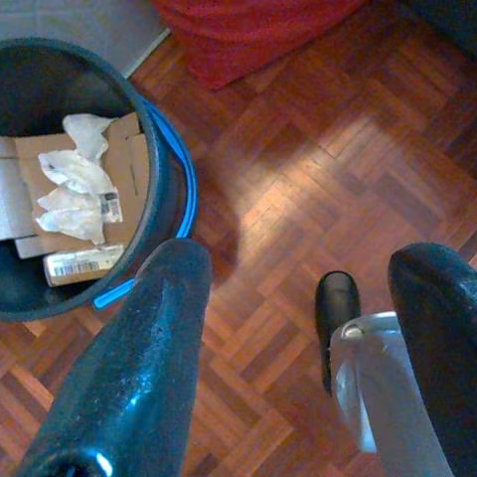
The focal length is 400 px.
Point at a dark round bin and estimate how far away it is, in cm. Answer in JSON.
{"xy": [15, 86], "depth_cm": 46.5}
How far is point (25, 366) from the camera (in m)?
0.65
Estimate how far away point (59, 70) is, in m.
0.46
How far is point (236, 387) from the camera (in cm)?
62.9
